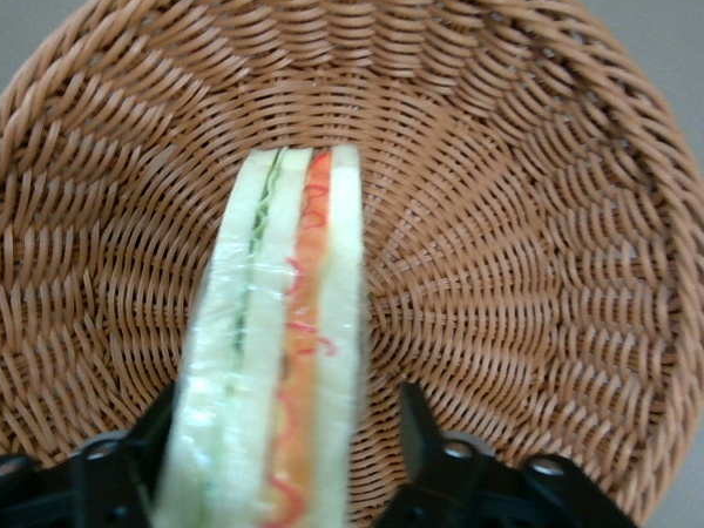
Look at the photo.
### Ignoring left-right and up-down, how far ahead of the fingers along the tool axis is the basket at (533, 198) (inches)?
2.2 inches along the approach axis.

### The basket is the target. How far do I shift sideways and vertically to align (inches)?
4.1 inches right and 2.7 inches up.

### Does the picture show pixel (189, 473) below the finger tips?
Yes.

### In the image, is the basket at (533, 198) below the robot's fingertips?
No.

